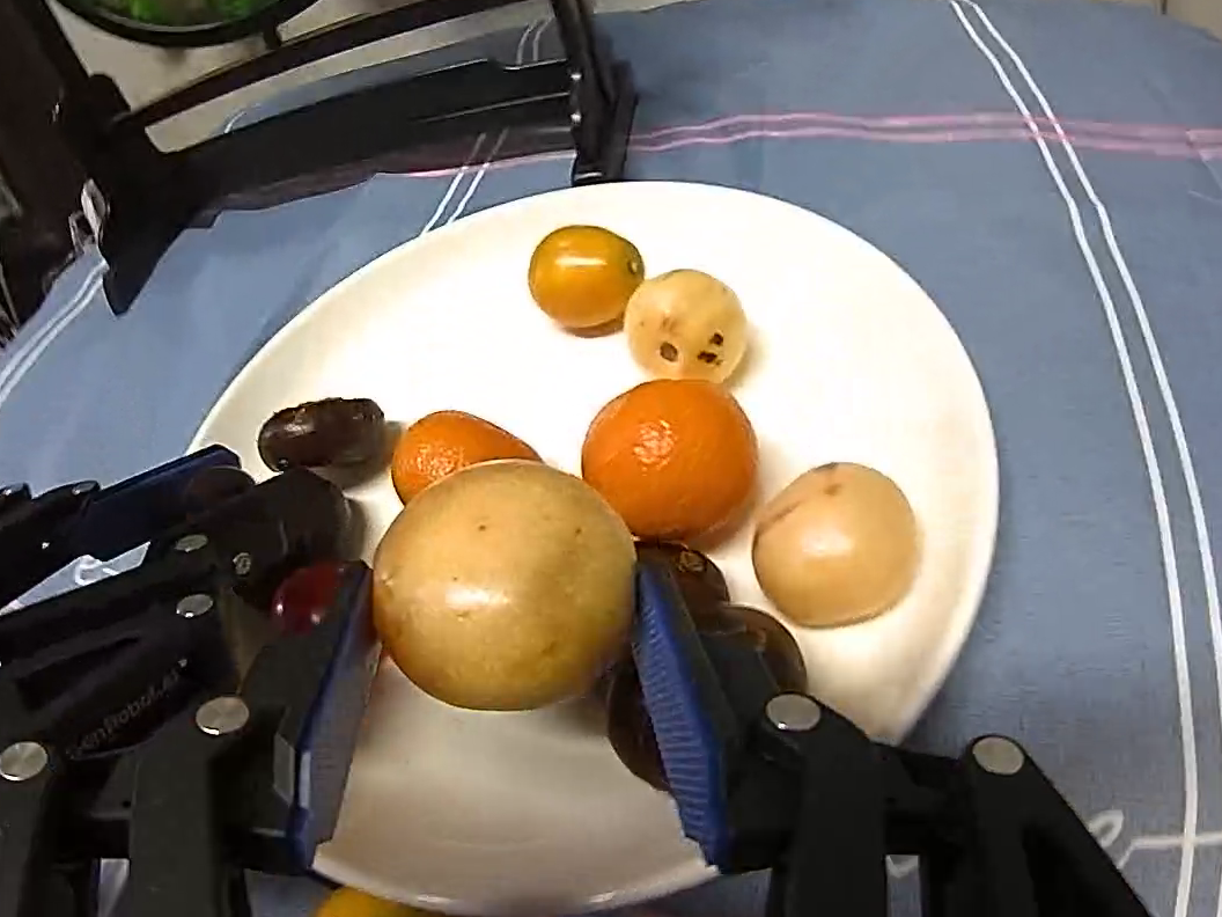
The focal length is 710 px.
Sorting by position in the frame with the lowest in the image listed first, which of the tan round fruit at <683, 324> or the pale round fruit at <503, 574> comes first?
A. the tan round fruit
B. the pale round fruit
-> B
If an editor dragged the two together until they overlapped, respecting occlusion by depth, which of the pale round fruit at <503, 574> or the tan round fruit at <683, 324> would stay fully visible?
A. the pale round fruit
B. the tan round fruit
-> A
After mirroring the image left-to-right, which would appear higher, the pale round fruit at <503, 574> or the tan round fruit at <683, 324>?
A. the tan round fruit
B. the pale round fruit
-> A
